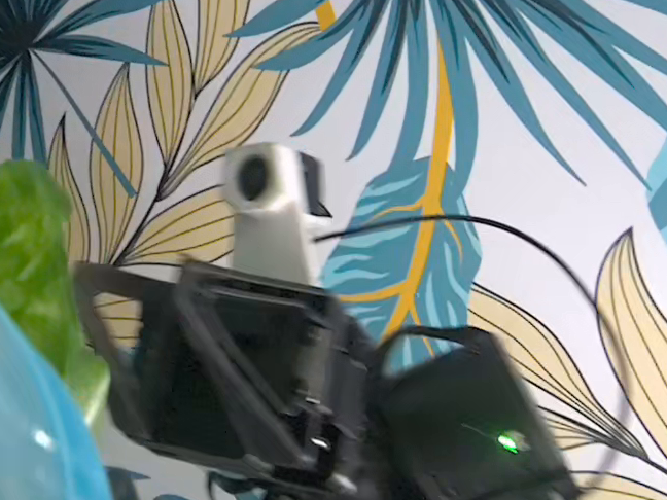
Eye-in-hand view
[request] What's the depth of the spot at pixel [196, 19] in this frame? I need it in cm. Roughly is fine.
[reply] ~69 cm.
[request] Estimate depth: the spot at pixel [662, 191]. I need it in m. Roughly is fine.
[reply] ~0.70 m.
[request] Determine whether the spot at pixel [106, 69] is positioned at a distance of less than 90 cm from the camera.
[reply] Yes.
